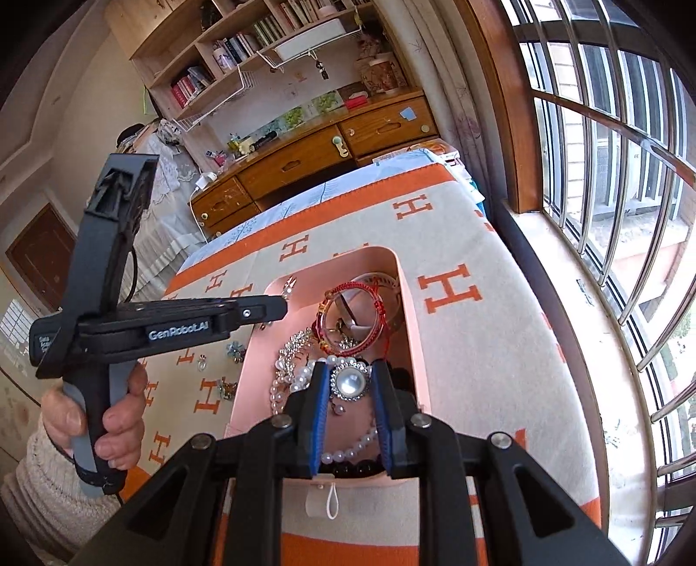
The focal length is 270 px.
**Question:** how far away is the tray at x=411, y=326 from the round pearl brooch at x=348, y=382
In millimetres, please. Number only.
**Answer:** 57

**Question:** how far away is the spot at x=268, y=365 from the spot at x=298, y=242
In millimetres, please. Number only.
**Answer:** 216

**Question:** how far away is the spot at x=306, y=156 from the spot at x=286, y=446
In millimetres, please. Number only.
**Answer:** 1064

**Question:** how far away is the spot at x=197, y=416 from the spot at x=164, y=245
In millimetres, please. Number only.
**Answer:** 1337

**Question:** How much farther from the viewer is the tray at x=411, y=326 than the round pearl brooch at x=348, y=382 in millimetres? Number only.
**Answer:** 36

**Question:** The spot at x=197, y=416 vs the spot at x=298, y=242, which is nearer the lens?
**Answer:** spot at x=197, y=416

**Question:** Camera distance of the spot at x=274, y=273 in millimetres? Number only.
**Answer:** 352

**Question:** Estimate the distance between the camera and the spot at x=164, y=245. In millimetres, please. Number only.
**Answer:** 1182

